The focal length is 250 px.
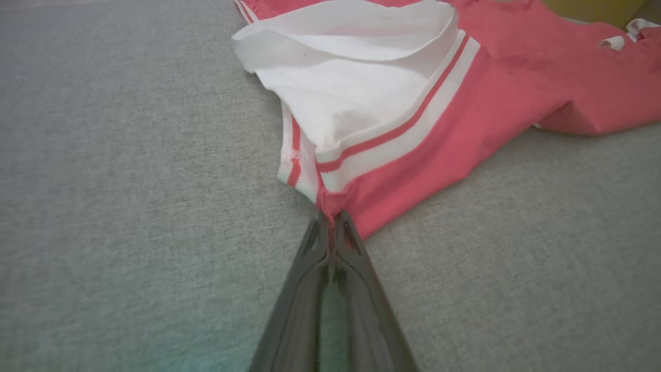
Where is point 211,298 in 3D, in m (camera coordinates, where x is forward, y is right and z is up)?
(0.085, -0.040, -0.035)

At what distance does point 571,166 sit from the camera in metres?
0.144

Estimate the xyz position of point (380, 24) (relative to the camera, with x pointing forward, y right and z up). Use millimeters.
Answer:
(145, 29, 102)

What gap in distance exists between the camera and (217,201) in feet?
0.338

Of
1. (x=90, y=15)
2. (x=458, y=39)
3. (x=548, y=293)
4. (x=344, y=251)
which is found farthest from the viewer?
(x=90, y=15)

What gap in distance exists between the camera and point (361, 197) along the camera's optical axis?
0.104 metres

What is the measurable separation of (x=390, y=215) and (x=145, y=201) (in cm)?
10.0

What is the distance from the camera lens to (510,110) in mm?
137

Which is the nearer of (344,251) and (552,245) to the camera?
(344,251)

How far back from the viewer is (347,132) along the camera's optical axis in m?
0.108

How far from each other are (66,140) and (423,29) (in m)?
0.193

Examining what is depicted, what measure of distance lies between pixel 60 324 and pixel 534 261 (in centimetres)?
18.2

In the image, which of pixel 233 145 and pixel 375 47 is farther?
pixel 375 47

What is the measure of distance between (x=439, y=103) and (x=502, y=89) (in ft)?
0.157

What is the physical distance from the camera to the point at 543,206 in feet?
0.412

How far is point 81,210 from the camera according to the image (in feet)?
0.309

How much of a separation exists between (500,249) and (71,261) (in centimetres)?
16.9

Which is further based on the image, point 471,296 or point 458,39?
point 458,39

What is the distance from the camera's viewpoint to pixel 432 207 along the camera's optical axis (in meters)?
0.117

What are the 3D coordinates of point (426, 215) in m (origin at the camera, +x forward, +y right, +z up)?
(0.114, 0.043, -0.008)

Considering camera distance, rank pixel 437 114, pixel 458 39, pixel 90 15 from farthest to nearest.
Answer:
pixel 90 15 > pixel 458 39 > pixel 437 114

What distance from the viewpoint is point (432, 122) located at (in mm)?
129

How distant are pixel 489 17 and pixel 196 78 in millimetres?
283
